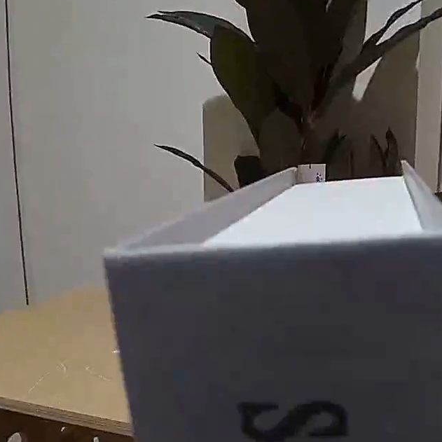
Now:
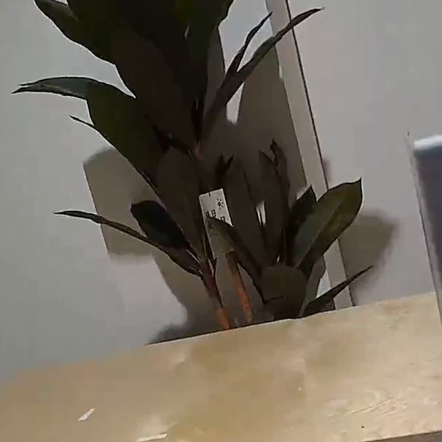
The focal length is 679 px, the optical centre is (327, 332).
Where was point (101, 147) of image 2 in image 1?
[219, 92]
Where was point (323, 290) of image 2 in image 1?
hidden
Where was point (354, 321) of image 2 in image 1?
hidden
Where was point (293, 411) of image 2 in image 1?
hidden
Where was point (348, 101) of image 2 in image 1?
out of view
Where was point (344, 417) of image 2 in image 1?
hidden
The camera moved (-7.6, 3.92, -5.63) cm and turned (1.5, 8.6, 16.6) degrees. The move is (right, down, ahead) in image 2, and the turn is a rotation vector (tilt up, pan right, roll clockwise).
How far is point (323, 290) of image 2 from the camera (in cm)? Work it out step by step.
Match in image 1: hidden, so can't triangulate
Estimated depth: about 151.4 cm
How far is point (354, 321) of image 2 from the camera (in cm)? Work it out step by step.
Match in image 1: hidden, so can't triangulate
Estimated depth: about 127.8 cm
